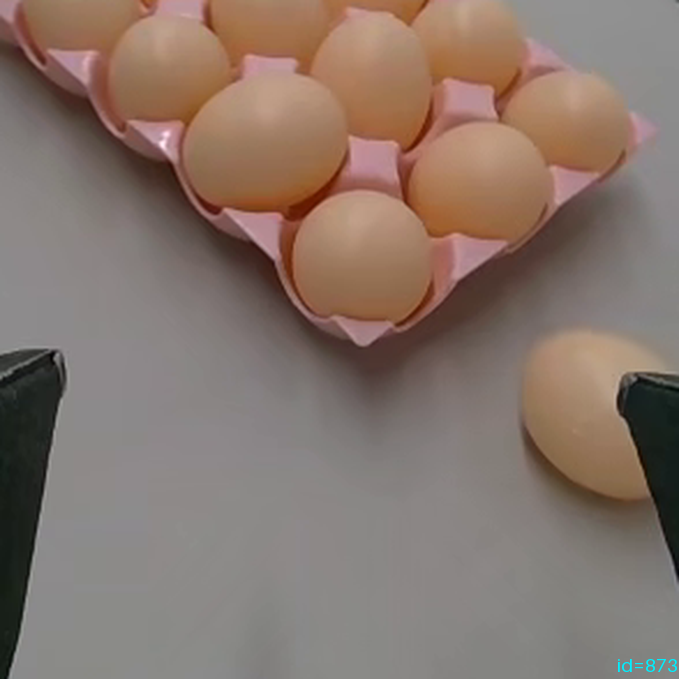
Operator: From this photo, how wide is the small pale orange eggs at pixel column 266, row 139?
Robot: Approx. 4.7cm.
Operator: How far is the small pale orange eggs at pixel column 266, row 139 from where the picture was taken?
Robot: Approx. 25.3cm.
